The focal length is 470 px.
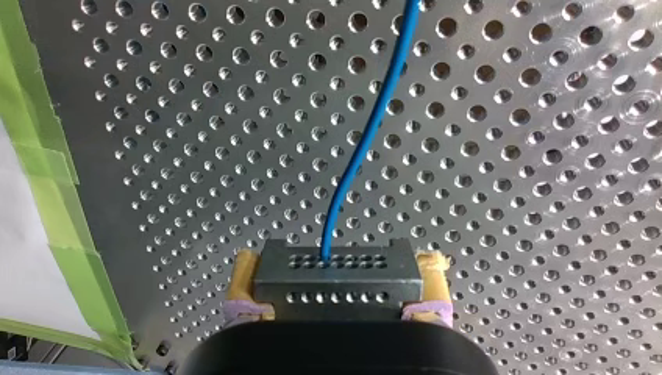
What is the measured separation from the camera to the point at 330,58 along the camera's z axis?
0.758ft

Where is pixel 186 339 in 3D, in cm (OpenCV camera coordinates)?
(-12.7, 12.1, 40.9)

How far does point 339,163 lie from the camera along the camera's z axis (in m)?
0.266

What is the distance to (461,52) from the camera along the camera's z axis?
21.8cm

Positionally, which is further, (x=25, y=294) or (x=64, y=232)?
(x=25, y=294)

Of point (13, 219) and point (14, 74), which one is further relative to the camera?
point (13, 219)

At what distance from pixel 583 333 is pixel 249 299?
27.0 cm

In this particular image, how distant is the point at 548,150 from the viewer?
23.9 centimetres

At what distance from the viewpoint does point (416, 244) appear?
0.954ft

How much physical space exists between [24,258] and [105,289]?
7.1cm

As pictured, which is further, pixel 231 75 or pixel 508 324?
pixel 508 324

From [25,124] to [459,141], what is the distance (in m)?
0.267

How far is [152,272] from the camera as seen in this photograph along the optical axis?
1.191 ft

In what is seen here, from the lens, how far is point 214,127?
27.0 centimetres

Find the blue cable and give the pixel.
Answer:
(367, 133)

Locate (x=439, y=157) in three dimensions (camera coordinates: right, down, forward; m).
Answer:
(0.057, -0.023, 0.251)

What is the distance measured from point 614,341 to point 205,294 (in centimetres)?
28.8

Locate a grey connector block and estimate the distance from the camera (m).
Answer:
(336, 271), 0.114 m

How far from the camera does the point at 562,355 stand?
32.1cm
